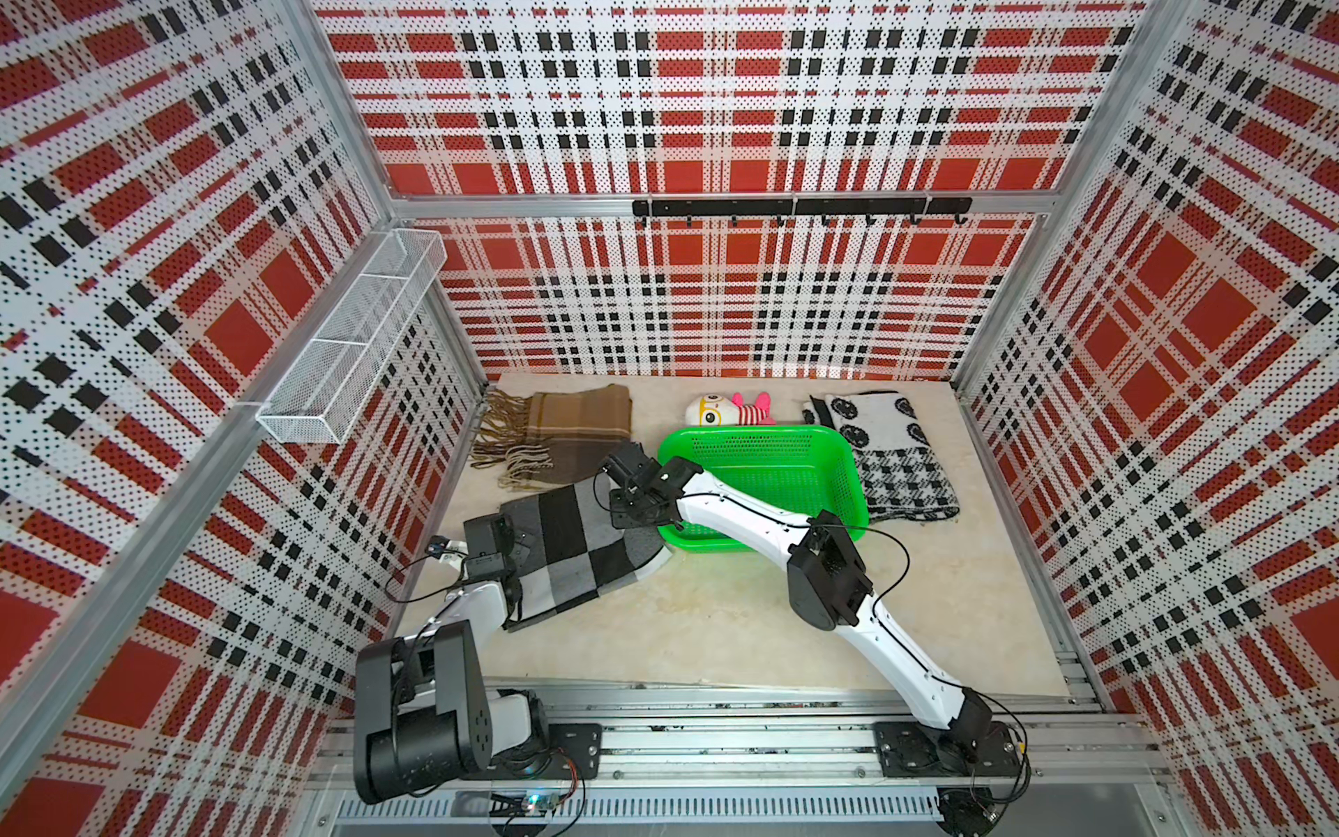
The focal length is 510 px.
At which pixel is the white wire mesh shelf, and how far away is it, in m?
(307, 404), 0.689 m
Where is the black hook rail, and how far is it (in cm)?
(776, 208), 90.3 cm
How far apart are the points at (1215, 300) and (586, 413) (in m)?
1.06
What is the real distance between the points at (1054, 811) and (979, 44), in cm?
109.6
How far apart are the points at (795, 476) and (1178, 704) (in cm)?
65.7
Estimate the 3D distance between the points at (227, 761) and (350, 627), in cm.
23.2
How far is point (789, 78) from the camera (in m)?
0.78
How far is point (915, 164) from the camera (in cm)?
88.2
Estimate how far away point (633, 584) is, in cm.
91.7
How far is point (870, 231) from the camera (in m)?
0.99
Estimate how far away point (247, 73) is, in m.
0.65
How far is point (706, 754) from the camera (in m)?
0.76
